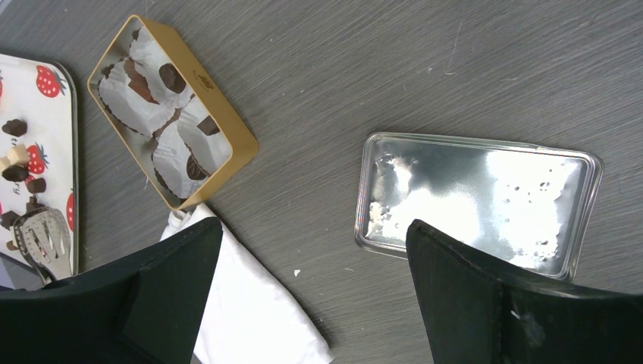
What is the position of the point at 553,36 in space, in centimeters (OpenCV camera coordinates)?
(18.9, -12.0, 26.0)

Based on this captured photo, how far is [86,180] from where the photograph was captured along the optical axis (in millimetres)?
488

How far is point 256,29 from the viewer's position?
1.140 feet

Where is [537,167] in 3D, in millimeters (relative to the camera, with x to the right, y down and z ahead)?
(190, -16, 280)

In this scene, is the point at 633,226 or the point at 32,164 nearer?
the point at 633,226

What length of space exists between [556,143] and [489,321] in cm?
26.0

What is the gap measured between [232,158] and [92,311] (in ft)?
0.923

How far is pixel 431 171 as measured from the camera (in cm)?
31.2

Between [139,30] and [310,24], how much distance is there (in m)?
0.197

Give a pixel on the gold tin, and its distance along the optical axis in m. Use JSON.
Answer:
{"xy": [229, 130], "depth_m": 0.339}

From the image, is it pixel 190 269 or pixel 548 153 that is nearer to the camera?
pixel 190 269

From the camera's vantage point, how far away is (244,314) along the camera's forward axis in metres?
0.396

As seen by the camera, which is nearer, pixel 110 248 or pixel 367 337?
pixel 367 337

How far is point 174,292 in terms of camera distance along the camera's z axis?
10.2 cm

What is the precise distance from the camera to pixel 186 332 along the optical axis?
0.369 ft

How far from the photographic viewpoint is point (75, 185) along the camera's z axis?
483 mm

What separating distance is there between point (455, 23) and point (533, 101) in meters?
0.093

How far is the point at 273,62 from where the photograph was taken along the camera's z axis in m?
0.348

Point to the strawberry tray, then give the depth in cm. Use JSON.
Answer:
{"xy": [55, 144], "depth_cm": 48.8}
